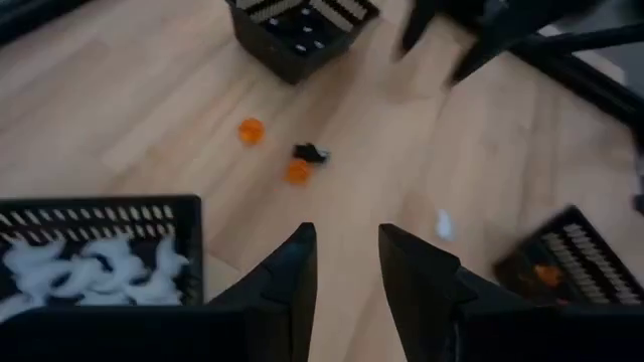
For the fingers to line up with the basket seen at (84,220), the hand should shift 16.7 centimeters to the left.
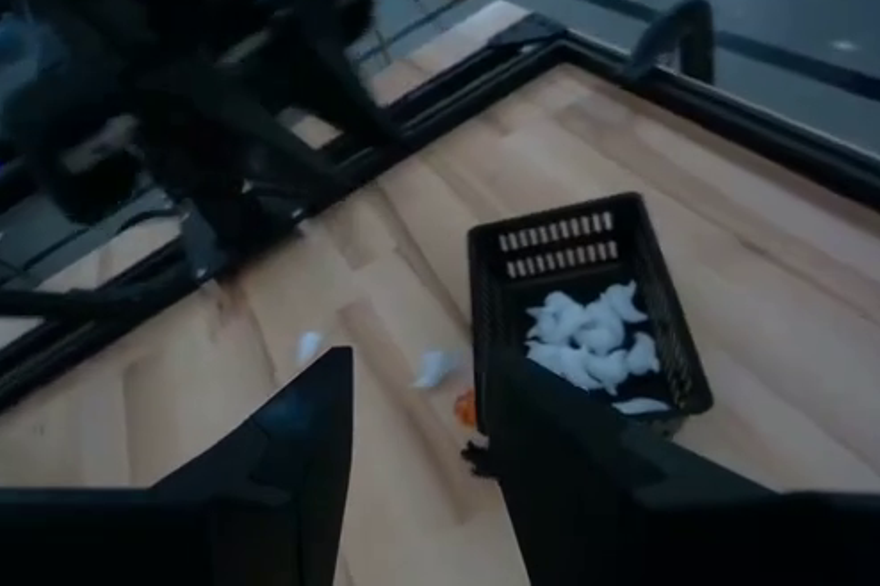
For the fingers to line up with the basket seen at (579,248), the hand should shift 13.7 centimeters to the right.
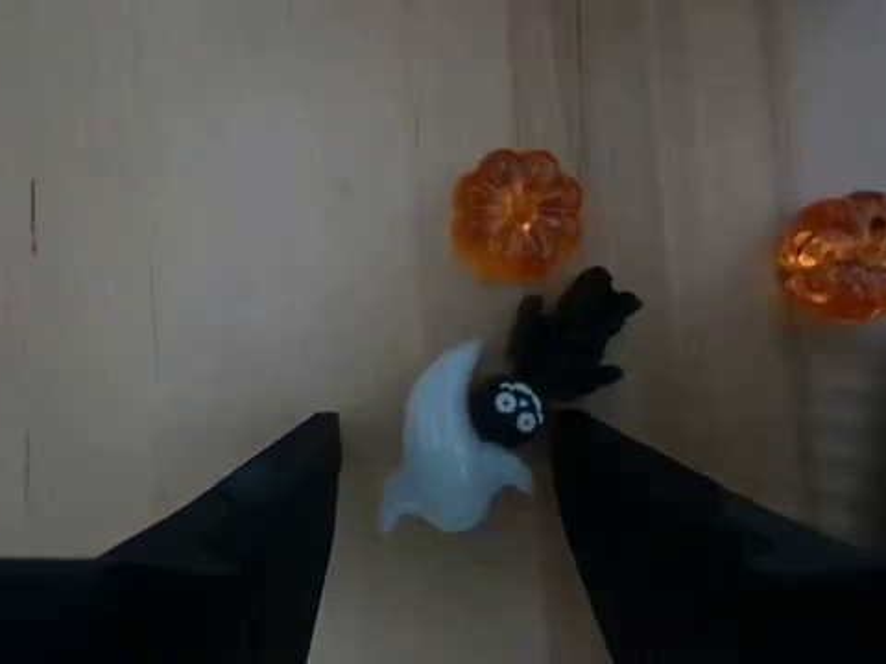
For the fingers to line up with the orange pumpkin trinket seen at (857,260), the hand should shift 7.0 centimeters to the right.
